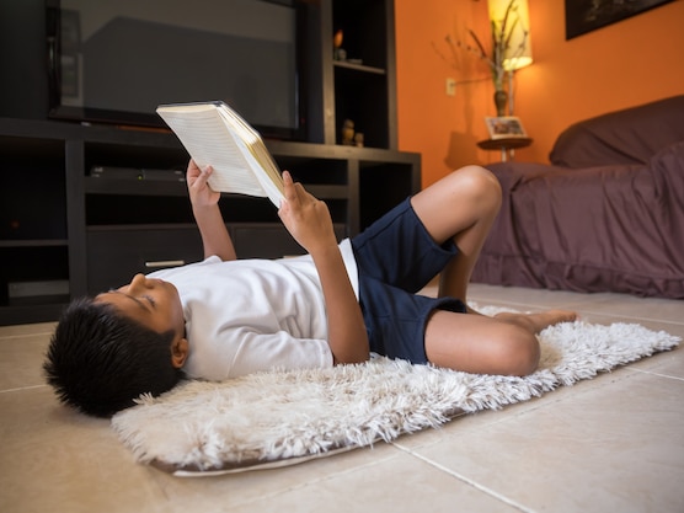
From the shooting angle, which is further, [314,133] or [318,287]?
[314,133]

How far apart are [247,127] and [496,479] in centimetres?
50

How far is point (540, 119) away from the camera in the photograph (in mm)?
3069

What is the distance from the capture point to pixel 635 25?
261 cm

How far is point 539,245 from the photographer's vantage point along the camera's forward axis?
6.51 ft

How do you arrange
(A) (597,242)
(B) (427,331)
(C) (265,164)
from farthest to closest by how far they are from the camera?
(A) (597,242)
(B) (427,331)
(C) (265,164)

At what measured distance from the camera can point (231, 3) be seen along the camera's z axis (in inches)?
78.6

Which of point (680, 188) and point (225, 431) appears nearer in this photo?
point (225, 431)

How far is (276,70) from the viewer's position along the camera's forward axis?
6.91 feet

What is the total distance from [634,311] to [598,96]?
1.81 m

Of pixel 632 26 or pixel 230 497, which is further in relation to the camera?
pixel 632 26

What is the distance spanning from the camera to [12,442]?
60 cm

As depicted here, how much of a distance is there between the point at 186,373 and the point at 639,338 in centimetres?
82

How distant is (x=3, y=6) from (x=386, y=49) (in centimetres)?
151

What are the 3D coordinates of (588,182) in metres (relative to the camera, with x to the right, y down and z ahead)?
(0.89, -0.27, 1.85)

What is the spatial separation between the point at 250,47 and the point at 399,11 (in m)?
1.24

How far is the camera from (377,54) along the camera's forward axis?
235 centimetres

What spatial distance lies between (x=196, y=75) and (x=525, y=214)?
4.58ft

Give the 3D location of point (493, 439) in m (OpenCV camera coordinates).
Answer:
(0.17, 0.21, 0.58)

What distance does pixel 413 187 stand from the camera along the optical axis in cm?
226

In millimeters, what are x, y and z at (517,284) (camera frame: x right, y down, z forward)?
(706, 114, 2067)

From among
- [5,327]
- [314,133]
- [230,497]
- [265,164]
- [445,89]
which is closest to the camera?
[230,497]

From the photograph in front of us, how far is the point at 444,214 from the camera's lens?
0.96m
